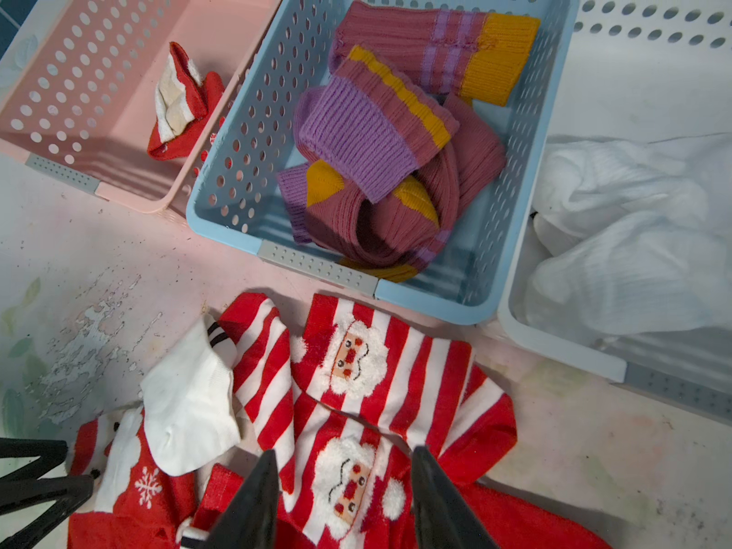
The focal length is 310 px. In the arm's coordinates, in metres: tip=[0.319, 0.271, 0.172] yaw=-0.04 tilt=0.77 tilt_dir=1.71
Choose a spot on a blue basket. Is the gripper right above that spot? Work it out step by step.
Blue basket: pixel (237, 212)
Spot straight below the gripper: (371, 415)
Error right in the image ≈ -0.107 m
Error up in the image ≈ 0.151 m
Image right, in the arm's axes = (cos(yaw), sin(yaw)) = (cos(-0.04), sin(-0.04)) = (0.999, -0.040)
Image up, in the arm's axes = (-sin(yaw), cos(yaw)) = (0.040, 0.999)
Move = error right × image right + error up × image up = -0.107 × (0.999, -0.040) + 0.151 × (0.040, 0.999) = (-0.101, 0.155) m
Target = tip + move = (0.319, 0.271) + (-0.101, 0.155) = (0.218, 0.426) m
Distance to move = √((-0.101)² + 0.155²) = 0.185 m
Lined up (within 0.02 m)? 0.185 ≥ 0.02, so no
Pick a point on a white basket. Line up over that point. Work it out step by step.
White basket: pixel (667, 73)
Spot straight below the gripper: (371, 415)
Error right in the image ≈ 0.267 m
Error up in the image ≈ 0.268 m
Image right, in the arm's axes = (cos(yaw), sin(yaw)) = (cos(-0.04), sin(-0.04)) = (0.999, -0.040)
Image up, in the arm's axes = (-sin(yaw), cos(yaw)) = (0.040, 0.999)
Move = error right × image right + error up × image up = 0.267 × (0.999, -0.040) + 0.268 × (0.040, 0.999) = (0.277, 0.257) m
Target = tip + move = (0.319, 0.271) + (0.277, 0.257) = (0.596, 0.528) m
Distance to move = √(0.277² + 0.257²) = 0.378 m
Lined up before the move (within 0.02 m)? 0.378 ≥ 0.02, so no
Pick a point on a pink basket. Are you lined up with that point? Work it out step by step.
Pink basket: pixel (75, 119)
Spot straight below the gripper: (371, 415)
Error right in the image ≈ -0.295 m
Error up in the image ≈ 0.262 m
Image right, in the arm's axes = (cos(yaw), sin(yaw)) = (cos(-0.04), sin(-0.04)) = (0.999, -0.040)
Image up, in the arm's axes = (-sin(yaw), cos(yaw)) = (0.040, 0.999)
Move = error right × image right + error up × image up = -0.295 × (0.999, -0.040) + 0.262 × (0.040, 0.999) = (-0.284, 0.274) m
Target = tip + move = (0.319, 0.271) + (-0.284, 0.274) = (0.035, 0.545) m
Distance to move = √((-0.284)² + 0.274²) = 0.395 m
Lined up (within 0.02 m)? 0.395 ≥ 0.02, so no
